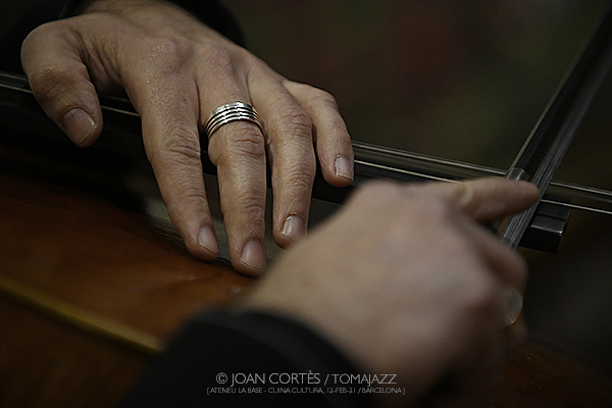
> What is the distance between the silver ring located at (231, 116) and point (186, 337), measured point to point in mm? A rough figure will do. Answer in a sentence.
The 3D distance between the silver ring located at (231, 116) and point (186, 337) comes to 147 mm.
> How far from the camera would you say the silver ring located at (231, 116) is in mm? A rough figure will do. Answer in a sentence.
From the lens, the silver ring located at (231, 116) is about 334 mm away.
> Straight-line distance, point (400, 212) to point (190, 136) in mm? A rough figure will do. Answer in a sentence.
Point (400, 212) and point (190, 136) sit about 135 mm from each other.
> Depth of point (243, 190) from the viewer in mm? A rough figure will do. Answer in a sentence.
The z-distance from the camera to point (243, 190) is 311 mm.
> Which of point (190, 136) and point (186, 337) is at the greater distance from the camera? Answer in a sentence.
Between point (190, 136) and point (186, 337), the object deeper in the scene is point (190, 136).
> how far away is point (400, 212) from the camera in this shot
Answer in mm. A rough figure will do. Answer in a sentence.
The estimated depth of point (400, 212) from the camera is 219 mm.
